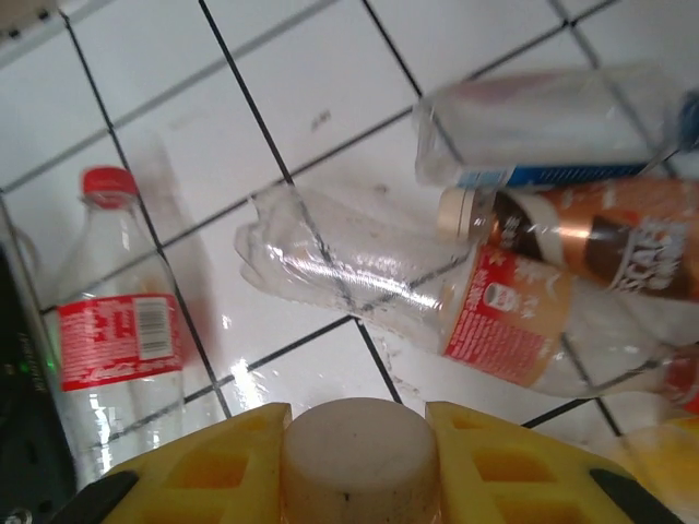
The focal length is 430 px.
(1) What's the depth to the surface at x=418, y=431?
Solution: The surface at x=418, y=431 appears at a camera distance of 3.1 in.
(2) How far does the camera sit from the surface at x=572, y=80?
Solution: The camera sees the surface at x=572, y=80 at a depth of 8.8 in.
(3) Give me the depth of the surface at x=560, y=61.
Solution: The range from the camera to the surface at x=560, y=61 is 10.4 in.
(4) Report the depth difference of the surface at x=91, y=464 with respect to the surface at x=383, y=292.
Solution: The extra depth of the surface at x=91, y=464 over the surface at x=383, y=292 is 2.4 in.
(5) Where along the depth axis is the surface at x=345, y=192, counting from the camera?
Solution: As far as I can tell, the surface at x=345, y=192 is 10.8 in from the camera.
